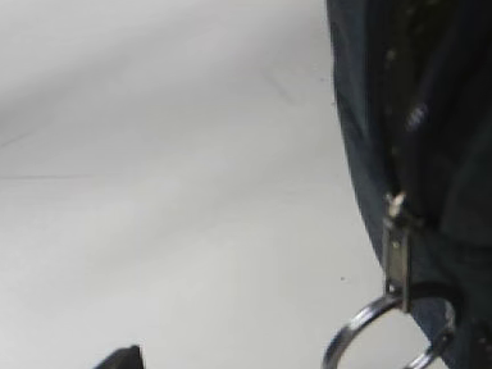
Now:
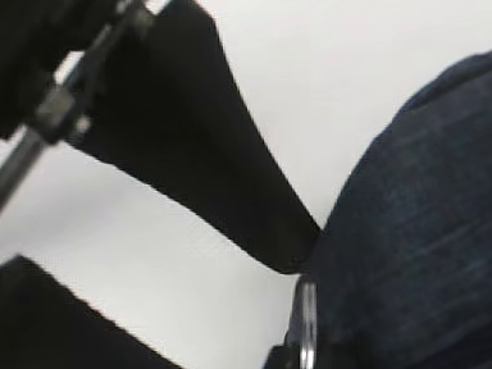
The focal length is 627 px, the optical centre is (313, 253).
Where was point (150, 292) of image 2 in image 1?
[189, 168]
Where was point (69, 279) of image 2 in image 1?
[95, 164]
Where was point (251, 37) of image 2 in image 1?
out of view
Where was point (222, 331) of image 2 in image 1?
[278, 200]
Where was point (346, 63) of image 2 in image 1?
out of view
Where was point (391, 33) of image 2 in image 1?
out of view
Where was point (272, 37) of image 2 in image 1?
out of view
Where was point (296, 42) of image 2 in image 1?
out of view
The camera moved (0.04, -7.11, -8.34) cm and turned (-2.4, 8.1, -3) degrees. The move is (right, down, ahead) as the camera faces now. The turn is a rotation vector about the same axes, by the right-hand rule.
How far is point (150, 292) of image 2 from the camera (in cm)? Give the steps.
In image 1: (189, 168)
Lens distortion: small
With the camera's turn undone = (189, 168) rotated by (2.4, -8.1, 3) degrees = (98, 128)
Parallax in y = 128 - 292 = -164 px
Pixels from centre = 128 - 253 = -125 px
Depth = (focal length · move down - pixels from centre · move ahead) / parallax = (627 · (-7.11) - (-125) · (-8.34)) / (-164) = (-4457.97 - 1042.5) / (-164) = -5500.47 / (-164) = 33.5 cm
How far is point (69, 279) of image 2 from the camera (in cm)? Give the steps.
In image 1: (95, 164)
Lens distortion: small
With the camera's turn undone = (95, 164) rotated by (2.4, -8.1, 3) degrees = (-6, 116)
Parallax in y = 116 - 279 = -163 px
Pixels from centre = 116 - 253 = -137 px
Depth = (focal length · move down - pixels from centre · move ahead) / parallax = (627 · (-7.11) - (-137) · (-8.34)) / (-163) = (-4457.97 - 1142.58) / (-163) = -5600.55 / (-163) = 34.4 cm
